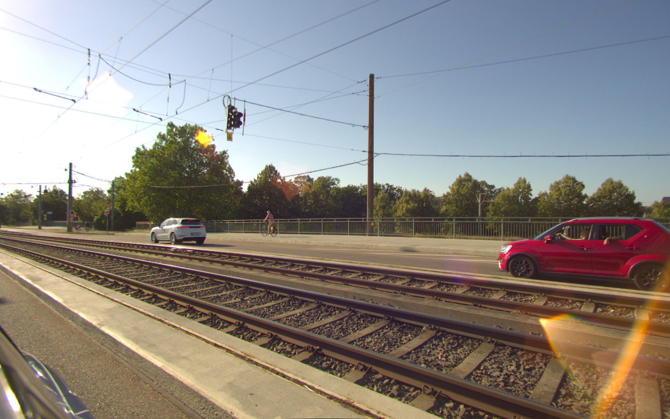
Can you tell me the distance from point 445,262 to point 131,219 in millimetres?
65293

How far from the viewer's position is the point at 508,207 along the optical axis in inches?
2522

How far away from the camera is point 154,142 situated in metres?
48.0

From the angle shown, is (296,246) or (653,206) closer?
(296,246)

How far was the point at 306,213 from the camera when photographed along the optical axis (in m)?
62.8

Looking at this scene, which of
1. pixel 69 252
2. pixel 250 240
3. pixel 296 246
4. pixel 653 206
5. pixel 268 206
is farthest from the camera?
pixel 653 206

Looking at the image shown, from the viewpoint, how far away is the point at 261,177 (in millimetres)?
63545

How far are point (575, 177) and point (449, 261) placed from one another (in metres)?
65.9

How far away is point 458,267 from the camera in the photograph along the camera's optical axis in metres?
10.9

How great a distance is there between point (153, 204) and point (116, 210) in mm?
27525

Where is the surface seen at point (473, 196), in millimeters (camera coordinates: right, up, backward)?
(26745, 2092, -64655)

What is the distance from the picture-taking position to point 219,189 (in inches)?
1858

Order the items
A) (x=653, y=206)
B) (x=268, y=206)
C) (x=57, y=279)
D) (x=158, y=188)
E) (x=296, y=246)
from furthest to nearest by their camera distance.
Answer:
(x=653, y=206) > (x=268, y=206) > (x=158, y=188) > (x=296, y=246) > (x=57, y=279)

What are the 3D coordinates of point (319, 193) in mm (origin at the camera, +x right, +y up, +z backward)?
(-1930, 2552, -64125)

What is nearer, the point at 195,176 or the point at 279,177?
the point at 195,176

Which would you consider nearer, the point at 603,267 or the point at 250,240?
the point at 603,267

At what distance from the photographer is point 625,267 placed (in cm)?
739

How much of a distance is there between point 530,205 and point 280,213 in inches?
1784

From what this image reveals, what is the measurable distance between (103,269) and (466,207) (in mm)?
61320

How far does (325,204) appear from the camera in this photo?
65822 mm

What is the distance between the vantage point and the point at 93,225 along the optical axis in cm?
6406

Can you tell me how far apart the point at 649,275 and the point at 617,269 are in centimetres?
51

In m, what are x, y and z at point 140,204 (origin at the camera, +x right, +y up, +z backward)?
(-25.10, 0.53, -46.16)
